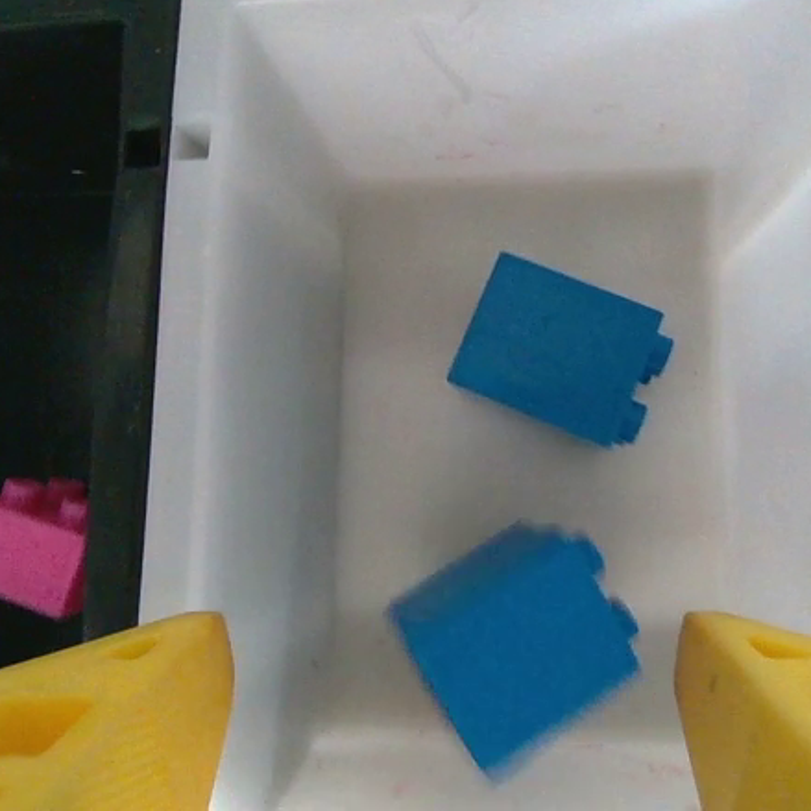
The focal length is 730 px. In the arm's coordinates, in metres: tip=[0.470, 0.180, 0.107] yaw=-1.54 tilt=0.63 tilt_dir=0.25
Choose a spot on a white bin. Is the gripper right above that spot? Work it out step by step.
White bin: pixel (255, 294)
Where the gripper would land: (493, 594)
Gap right in the picture ≈ -0.041 m
Gap up in the picture ≈ 0.057 m
Picture right, in the arm's axes = (cos(yaw), sin(yaw)) = (cos(-1.54), sin(-1.54)) = (0.031, -1.000)
Picture up, in the arm's axes = (-sin(yaw), cos(yaw)) = (1.000, 0.031)
Move = gap right · picture right + gap up · picture up = -0.041 · (0.031, -1.000) + 0.057 · (1.000, 0.031) = (0.056, 0.043) m
Target = tip + move = (0.470, 0.180) + (0.056, 0.043) = (0.526, 0.223) m
Distance to move = √(0.056² + 0.043²) = 0.071 m
Lined up (within 0.02 m)? 0.071 ≥ 0.02, so no
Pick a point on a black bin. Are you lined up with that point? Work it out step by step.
Black bin: pixel (24, 36)
Where the gripper would land: (493, 594)
Gap right in the picture ≈ -0.084 m
Gap up in the picture ≈ 0.106 m
Picture right, in the arm's axes = (cos(yaw), sin(yaw)) = (cos(-1.54), sin(-1.54)) = (0.031, -1.000)
Picture up, in the arm's axes = (-sin(yaw), cos(yaw)) = (1.000, 0.031)
Move = gap right · picture right + gap up · picture up = -0.084 · (0.031, -1.000) + 0.106 · (1.000, 0.031) = (0.103, 0.087) m
Target = tip + move = (0.470, 0.180) + (0.103, 0.087) = (0.573, 0.267) m
Distance to move = √(0.103² + 0.087²) = 0.135 m
Lined up (within 0.02 m)? 0.135 ≥ 0.02, so no
